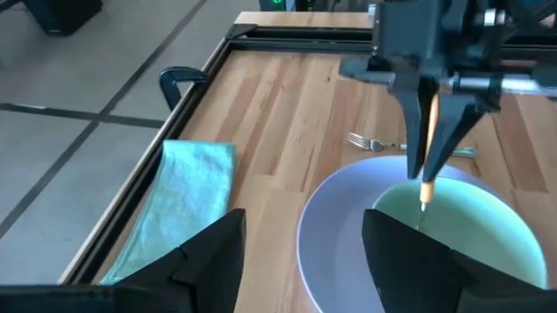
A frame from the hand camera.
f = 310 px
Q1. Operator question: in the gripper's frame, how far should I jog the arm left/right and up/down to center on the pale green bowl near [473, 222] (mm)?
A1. right by 189 mm and down by 105 mm

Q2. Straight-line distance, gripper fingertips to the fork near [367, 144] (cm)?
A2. 38.6 cm

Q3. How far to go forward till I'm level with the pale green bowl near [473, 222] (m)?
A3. 0.190 m

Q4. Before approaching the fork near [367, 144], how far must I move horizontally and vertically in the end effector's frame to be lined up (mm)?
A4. right by 116 mm and down by 67 mm

